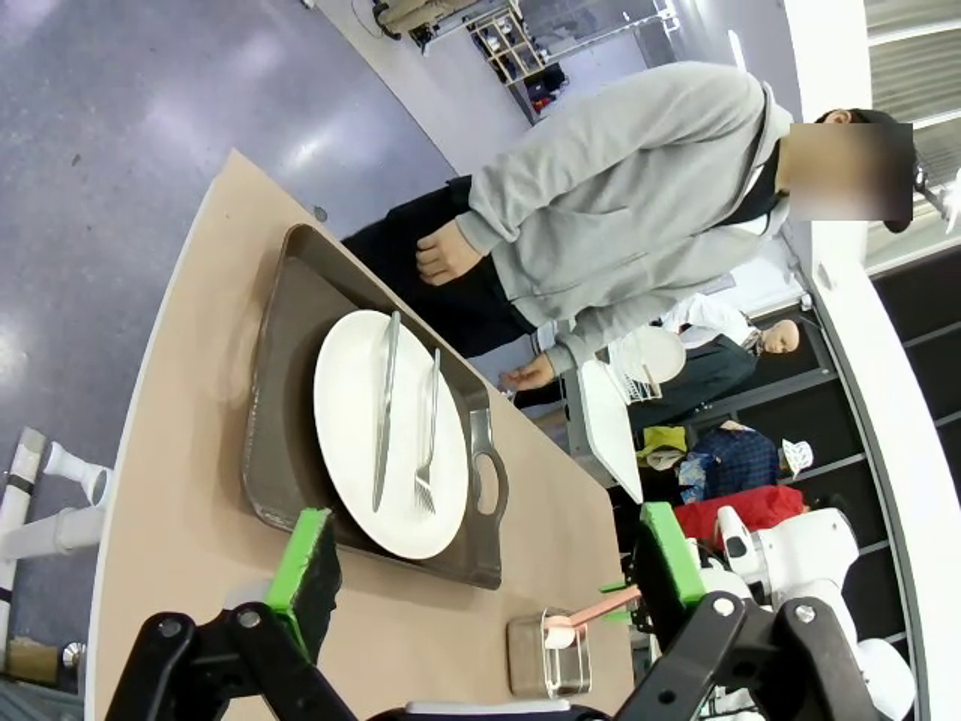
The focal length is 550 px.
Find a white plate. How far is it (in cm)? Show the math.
Location: (352, 361)
Endpoints: (357, 313), (424, 558)
Size in pixels = sqrt((424 - 357)^2 + (558 - 313)^2) = 254 px
Physical size ≈ 25.0 cm
Depth = focal length * physical size / size in pixels = 550 * 25.0 / 254 = 54.1 cm
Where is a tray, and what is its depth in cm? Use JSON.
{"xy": [322, 286], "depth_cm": 52.6}
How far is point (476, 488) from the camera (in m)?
0.69
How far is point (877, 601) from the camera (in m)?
2.96
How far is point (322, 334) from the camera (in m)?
0.51
